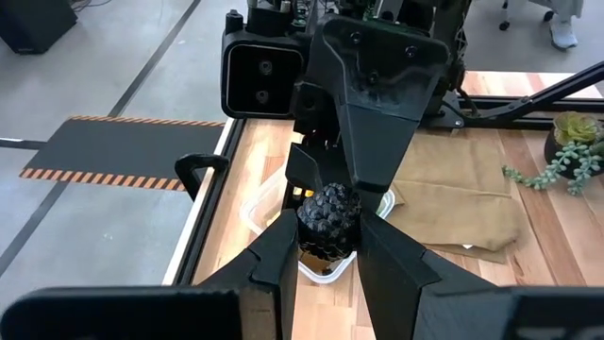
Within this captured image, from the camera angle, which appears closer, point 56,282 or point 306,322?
point 306,322

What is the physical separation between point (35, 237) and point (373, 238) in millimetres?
1984

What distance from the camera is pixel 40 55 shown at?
2.647 meters

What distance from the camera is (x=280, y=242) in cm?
7.8

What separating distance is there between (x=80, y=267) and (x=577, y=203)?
175.7 cm

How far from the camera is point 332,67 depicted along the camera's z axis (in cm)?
14.0

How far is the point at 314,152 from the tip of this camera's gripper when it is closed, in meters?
0.078

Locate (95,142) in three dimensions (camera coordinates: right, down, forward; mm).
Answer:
(-1300, -191, 1894)

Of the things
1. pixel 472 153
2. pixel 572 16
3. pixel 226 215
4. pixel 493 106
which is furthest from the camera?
pixel 572 16

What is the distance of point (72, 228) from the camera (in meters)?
1.522

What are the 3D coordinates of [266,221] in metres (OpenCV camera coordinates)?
(-0.059, 0.077, 0.483)

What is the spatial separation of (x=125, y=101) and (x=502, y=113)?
91.13 inches

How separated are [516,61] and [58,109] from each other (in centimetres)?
317.8

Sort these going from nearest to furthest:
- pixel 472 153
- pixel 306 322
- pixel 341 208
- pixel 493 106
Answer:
1. pixel 341 208
2. pixel 306 322
3. pixel 472 153
4. pixel 493 106

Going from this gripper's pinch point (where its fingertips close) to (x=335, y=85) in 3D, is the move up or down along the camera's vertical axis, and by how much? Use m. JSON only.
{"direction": "up", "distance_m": 0.059}

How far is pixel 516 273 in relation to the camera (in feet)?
1.371

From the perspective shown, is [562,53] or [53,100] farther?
[53,100]

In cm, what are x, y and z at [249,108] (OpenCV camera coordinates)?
(-3.4, -4.0, 18.9)

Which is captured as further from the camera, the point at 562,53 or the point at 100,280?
the point at 562,53

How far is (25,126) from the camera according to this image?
205.7 cm

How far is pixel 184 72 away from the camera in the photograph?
231.1 cm

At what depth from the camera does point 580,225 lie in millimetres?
453

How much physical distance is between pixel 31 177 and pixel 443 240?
2.209m

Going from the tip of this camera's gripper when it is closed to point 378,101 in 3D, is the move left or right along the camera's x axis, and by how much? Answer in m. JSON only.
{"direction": "right", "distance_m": 0.022}

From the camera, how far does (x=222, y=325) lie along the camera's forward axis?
36 mm

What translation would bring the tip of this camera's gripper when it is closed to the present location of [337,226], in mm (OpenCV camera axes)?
(1, -2, -9)

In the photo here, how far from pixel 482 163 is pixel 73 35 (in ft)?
11.820
